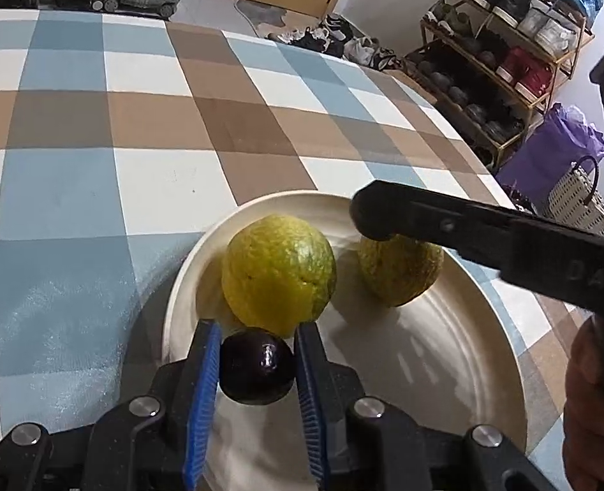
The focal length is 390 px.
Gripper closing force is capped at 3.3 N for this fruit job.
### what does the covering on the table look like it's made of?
Fabric or a cloth-like material

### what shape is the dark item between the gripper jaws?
It's round, like a small ball.

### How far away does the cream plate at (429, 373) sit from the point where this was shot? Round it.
Roughly 9 inches.

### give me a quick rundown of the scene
A gripper has a dark, shiny item between its jaws over a pale plate, with two yellow-green fruits also on the plate. The plate sits on a table with a blue, brown and white checked covering. Behind it there's a rack of shoes, a purple bag and a woven basket.

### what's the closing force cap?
3.3 N

